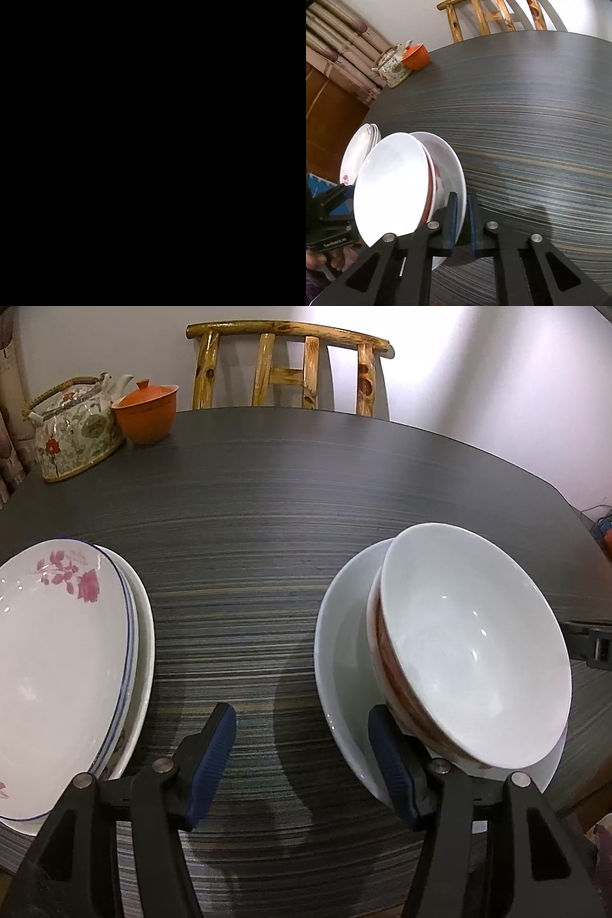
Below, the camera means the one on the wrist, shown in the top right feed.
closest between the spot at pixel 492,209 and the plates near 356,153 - the spot at pixel 492,209
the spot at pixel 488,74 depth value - 234 mm
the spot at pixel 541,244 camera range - 57 mm
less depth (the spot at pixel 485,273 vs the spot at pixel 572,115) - the spot at pixel 485,273
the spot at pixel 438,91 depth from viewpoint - 281 mm
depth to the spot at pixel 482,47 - 296 mm
